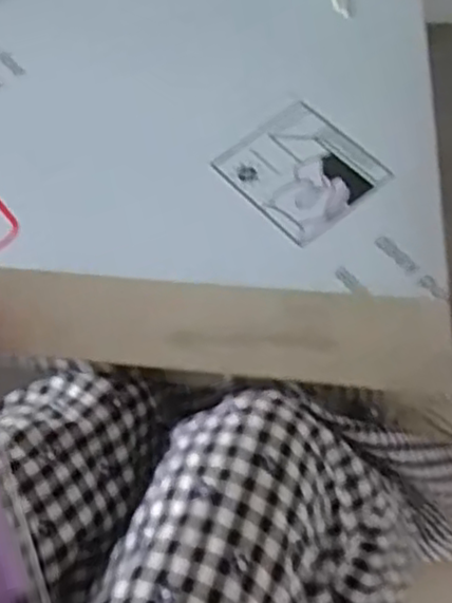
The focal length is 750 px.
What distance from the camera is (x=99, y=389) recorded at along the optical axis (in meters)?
0.493

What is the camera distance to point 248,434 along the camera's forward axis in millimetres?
436

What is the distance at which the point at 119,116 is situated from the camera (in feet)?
2.162

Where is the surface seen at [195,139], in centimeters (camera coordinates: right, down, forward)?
(-2.8, -14.7, 67.3)

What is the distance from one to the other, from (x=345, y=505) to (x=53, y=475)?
0.176m

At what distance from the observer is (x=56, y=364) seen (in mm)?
508

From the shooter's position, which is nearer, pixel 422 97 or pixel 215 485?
pixel 215 485

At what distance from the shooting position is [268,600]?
0.390m

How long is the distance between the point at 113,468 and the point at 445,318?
0.230 metres

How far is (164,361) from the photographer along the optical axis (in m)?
0.483

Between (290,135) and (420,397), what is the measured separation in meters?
0.210

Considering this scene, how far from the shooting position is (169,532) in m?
0.400

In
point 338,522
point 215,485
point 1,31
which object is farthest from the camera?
point 1,31

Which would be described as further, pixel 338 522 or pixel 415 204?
pixel 415 204

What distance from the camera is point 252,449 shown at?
0.429 m

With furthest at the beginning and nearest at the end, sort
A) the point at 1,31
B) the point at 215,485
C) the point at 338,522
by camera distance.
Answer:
the point at 1,31 > the point at 338,522 > the point at 215,485

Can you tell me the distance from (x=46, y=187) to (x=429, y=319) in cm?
34.6

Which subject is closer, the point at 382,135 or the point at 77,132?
the point at 382,135

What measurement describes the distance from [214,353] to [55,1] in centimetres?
36.4

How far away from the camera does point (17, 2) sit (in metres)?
0.628

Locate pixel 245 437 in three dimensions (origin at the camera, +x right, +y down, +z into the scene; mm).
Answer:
(10, 76, 434)

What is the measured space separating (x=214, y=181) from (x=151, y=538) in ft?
1.207

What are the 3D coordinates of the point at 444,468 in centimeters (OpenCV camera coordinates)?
(17.7, 13.6, 65.6)
